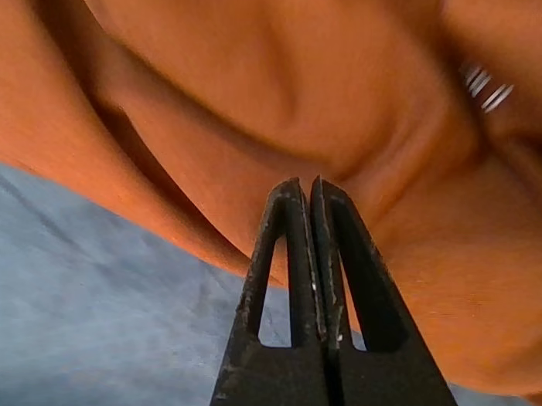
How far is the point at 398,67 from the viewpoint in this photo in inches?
5.52

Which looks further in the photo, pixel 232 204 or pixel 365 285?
pixel 232 204

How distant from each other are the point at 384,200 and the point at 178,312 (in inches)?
3.36

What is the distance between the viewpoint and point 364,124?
0.475 ft

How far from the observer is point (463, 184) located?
15.0 cm

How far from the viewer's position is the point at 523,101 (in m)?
0.14

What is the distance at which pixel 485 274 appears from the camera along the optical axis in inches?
5.85

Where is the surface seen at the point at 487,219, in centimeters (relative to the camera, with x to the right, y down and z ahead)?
(6.4, 0.5, 14.9)

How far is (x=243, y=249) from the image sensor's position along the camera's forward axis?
0.15 m

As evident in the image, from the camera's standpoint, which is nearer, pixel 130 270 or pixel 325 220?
pixel 325 220

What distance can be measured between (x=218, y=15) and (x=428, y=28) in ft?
0.19

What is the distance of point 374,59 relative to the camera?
14.0 cm

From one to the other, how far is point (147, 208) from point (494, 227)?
0.10 metres

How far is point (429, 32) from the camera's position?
5.53 inches

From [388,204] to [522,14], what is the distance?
6.1 cm

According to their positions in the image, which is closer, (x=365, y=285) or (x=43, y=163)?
(x=365, y=285)

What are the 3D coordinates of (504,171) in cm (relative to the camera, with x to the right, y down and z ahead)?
(7.0, -0.9, 15.0)

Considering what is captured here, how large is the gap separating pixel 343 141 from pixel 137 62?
65mm

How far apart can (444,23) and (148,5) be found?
8.2cm

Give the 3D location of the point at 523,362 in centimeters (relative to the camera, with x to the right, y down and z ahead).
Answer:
(7.8, 4.9, 15.3)

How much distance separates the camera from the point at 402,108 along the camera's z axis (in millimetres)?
143
